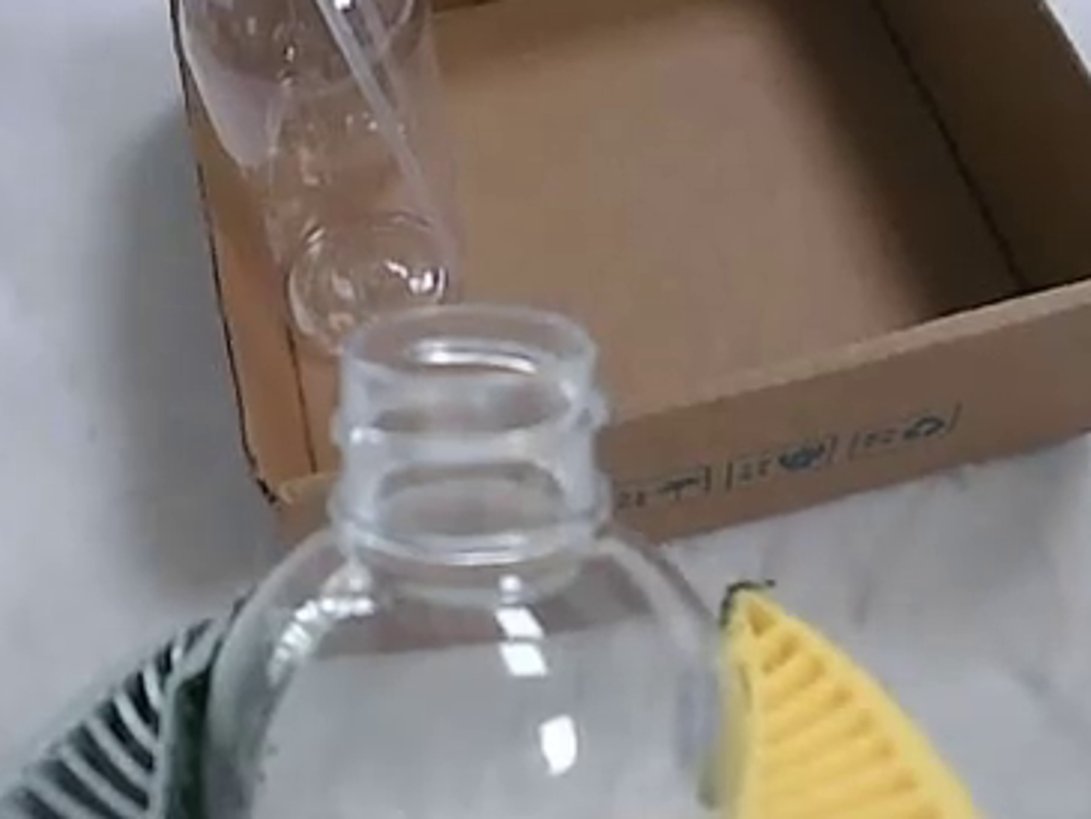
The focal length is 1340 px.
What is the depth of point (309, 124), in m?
0.23
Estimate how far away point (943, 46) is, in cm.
28.3
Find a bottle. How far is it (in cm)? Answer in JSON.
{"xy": [461, 724], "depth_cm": 10.1}
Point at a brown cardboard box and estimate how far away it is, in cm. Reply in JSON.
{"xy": [778, 121], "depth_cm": 30.0}
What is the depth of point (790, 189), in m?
0.29
